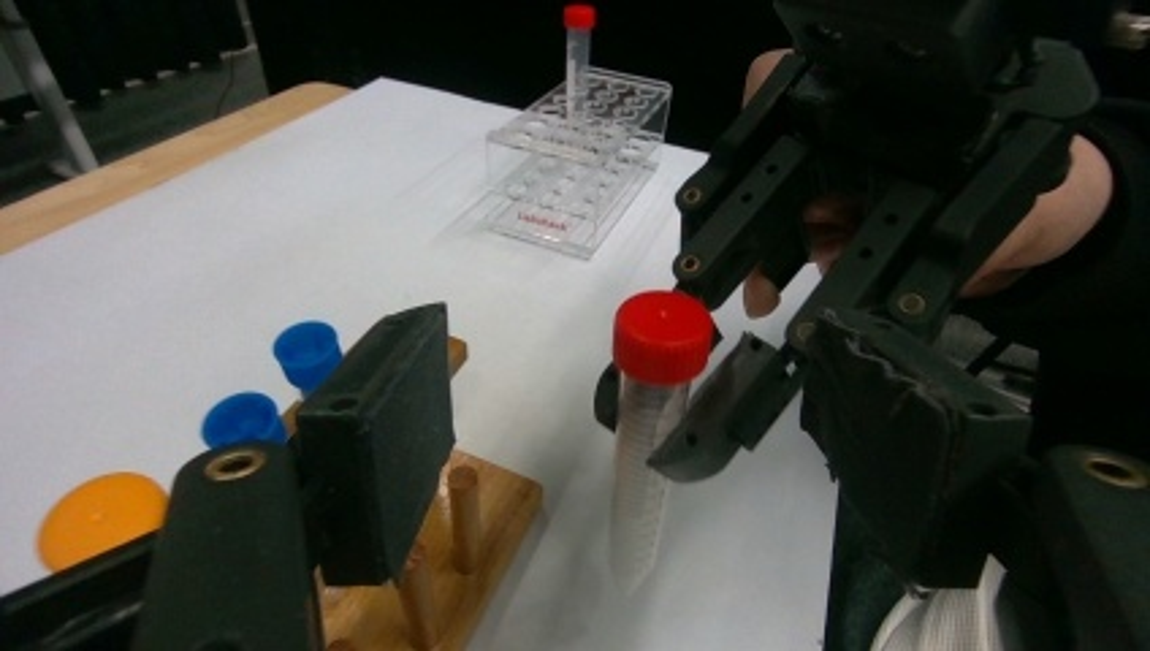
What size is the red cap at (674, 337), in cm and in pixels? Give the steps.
Physical span ≈ 2.0 cm
Endpoints: (614, 337), (711, 337)
Span in the image = 711 − 614 = 97 px
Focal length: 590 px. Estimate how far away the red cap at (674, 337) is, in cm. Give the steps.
Depth = focal length × physical span ÷ span in the image = 590 × 2.0 ÷ 97 = 12.2 cm
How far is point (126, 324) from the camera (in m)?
0.328
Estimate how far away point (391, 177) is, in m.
0.473
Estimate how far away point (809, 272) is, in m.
0.412
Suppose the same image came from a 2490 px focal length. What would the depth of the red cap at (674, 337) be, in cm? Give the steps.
Depth = focal length × physical span ÷ span in the image = 2490 × 2.0 ÷ 97 = 51.3 cm
